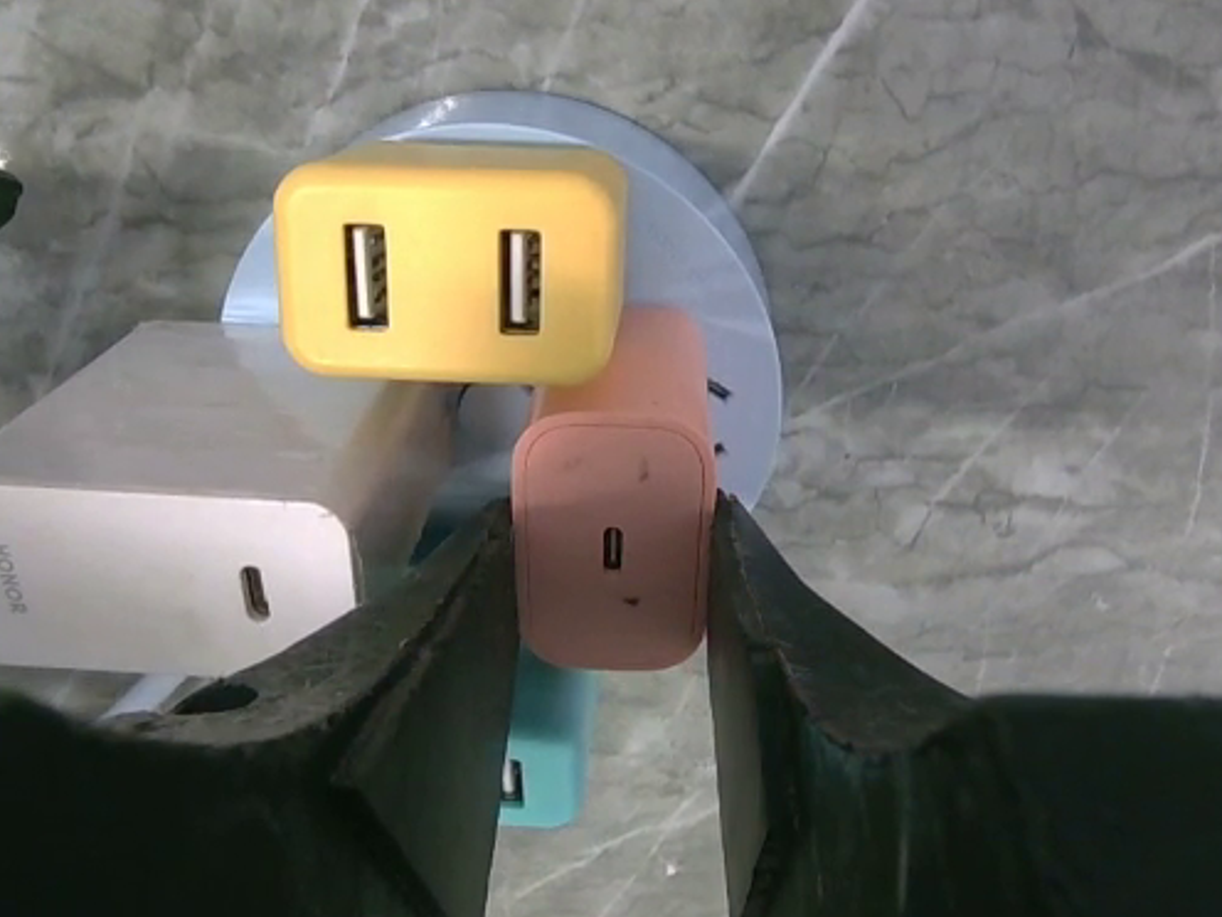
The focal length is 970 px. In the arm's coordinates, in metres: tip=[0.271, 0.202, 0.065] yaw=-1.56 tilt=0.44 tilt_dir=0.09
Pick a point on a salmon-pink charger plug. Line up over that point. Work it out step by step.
Salmon-pink charger plug: pixel (614, 457)
Where the gripper would land: (612, 521)
Gap right in the picture ≈ 0.002 m
Gap up in the picture ≈ 0.020 m
Picture right, in the arm's axes = (cos(yaw), sin(yaw)) = (cos(-1.56), sin(-1.56)) = (0.011, -1.000)
Picture up, in the arm's axes = (-sin(yaw), cos(yaw)) = (1.000, 0.011)
Move = gap right · picture right + gap up · picture up = 0.002 · (0.011, -1.000) + 0.020 · (1.000, 0.011) = (0.020, -0.002) m
Target = tip + move = (0.271, 0.202) + (0.020, -0.002) = (0.291, 0.200) m
Distance to move = √(0.020² + (-0.002)²) = 0.02010 m
Lined up before the move (within 0.02 m)? 0.02010 ≥ 0.02, so no
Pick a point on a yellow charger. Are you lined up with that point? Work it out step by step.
Yellow charger: pixel (434, 260)
Where the gripper would land: (612, 521)
Gap right in the picture ≈ -0.017 m
Gap up in the picture ≈ 0.048 m
Picture right, in the arm's axes = (cos(yaw), sin(yaw)) = (cos(-1.56), sin(-1.56)) = (0.011, -1.000)
Picture up, in the arm's axes = (-sin(yaw), cos(yaw)) = (1.000, 0.011)
Move = gap right · picture right + gap up · picture up = -0.017 · (0.011, -1.000) + 0.048 · (1.000, 0.011) = (0.048, 0.018) m
Target = tip + move = (0.271, 0.202) + (0.048, 0.018) = (0.319, 0.220) m
Distance to move = √(0.048² + 0.018²) = 0.051 m
Lined up (within 0.02 m)? 0.051 ≥ 0.02, so no
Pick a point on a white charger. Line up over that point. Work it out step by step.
White charger: pixel (203, 499)
Where the gripper would land: (612, 521)
Gap right in the picture ≈ -0.047 m
Gap up in the picture ≈ 0.021 m
Picture right, in the arm's axes = (cos(yaw), sin(yaw)) = (cos(-1.56), sin(-1.56)) = (0.011, -1.000)
Picture up, in the arm's axes = (-sin(yaw), cos(yaw)) = (1.000, 0.011)
Move = gap right · picture right + gap up · picture up = -0.047 · (0.011, -1.000) + 0.021 · (1.000, 0.011) = (0.020, 0.047) m
Target = tip + move = (0.271, 0.202) + (0.020, 0.047) = (0.291, 0.249) m
Distance to move = √(0.020² + 0.047²) = 0.051 m
Lined up before the move (within 0.02 m)? 0.051 ≥ 0.02, so no
